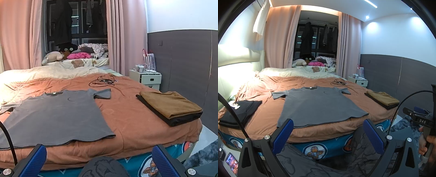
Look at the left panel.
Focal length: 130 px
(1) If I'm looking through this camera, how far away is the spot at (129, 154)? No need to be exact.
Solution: 0.33 m
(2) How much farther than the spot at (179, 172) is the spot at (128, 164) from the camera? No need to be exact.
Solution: 0.27 m
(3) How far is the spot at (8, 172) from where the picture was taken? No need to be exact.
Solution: 0.06 m
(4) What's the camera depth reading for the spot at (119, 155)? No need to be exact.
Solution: 0.32 m
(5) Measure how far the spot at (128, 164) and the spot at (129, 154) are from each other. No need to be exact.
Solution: 0.04 m
